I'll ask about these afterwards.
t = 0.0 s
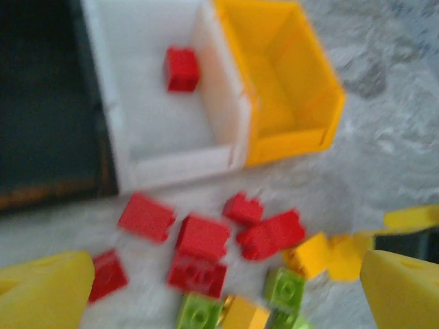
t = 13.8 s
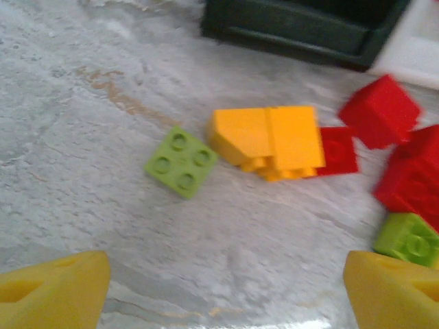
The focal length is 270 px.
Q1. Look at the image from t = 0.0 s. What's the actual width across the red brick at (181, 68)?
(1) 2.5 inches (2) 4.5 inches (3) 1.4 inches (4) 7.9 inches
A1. (3) 1.4 inches

